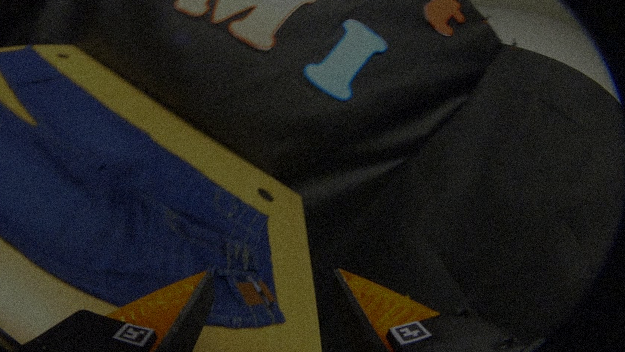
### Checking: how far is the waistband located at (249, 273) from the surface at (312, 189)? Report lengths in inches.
That's roughly 22.3 inches.

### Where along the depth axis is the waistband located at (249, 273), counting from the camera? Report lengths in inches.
Estimated at 12.4 inches.

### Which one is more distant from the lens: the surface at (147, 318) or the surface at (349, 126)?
That would be the surface at (349, 126).

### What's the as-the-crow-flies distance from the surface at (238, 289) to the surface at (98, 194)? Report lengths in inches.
I get 9.2 inches.

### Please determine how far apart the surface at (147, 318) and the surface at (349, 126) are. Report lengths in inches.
Around 29.8 inches, point to point.

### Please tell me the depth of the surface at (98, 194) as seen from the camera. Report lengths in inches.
Close to 8.3 inches.

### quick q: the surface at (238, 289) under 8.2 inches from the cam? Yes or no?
No

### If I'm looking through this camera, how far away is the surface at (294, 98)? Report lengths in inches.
I'd estimate 26.3 inches.

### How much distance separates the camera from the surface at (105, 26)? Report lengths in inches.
Close to 15.9 inches.

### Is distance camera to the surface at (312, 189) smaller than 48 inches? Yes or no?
Yes

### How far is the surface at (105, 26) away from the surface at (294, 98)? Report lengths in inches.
My estimate is 29.8 inches.

